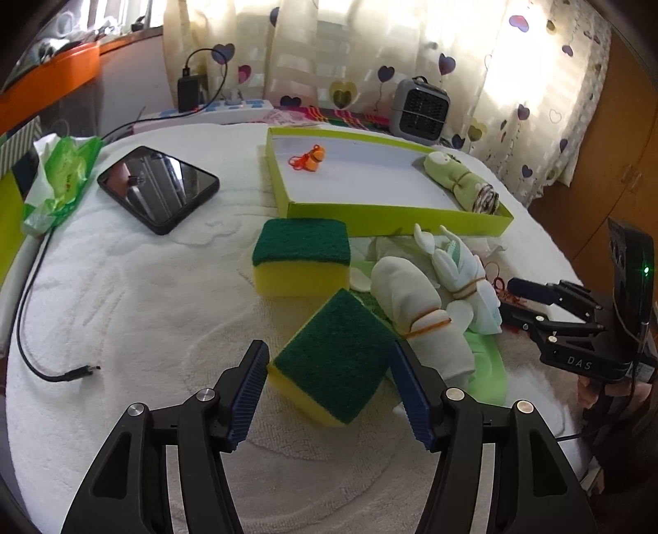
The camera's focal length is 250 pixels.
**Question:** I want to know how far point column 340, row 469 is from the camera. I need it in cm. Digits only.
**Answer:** 10.5

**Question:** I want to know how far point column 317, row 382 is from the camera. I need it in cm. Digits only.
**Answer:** 10.3

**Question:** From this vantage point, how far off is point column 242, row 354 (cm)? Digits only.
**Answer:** 13.4

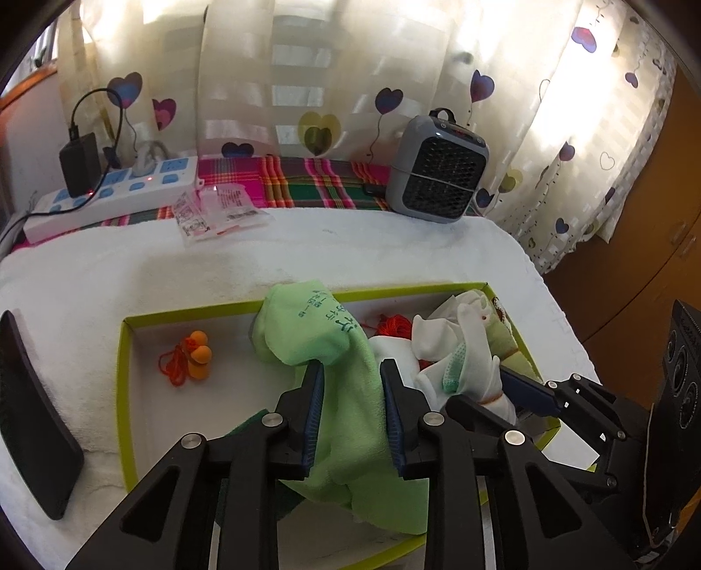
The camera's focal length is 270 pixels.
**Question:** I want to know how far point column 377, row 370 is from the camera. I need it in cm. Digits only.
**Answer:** 10.6

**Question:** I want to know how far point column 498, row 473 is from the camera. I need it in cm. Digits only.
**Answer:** 5.6

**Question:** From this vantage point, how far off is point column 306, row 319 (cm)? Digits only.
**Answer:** 12.5

